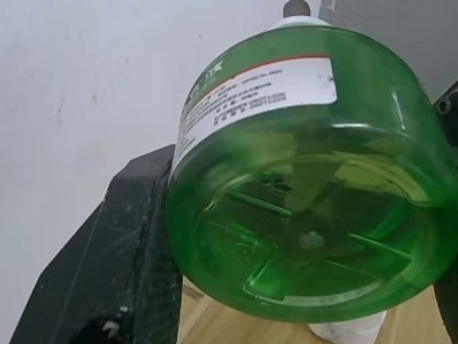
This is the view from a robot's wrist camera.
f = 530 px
width of the small translucent green bottle at 316,204: 4cm.
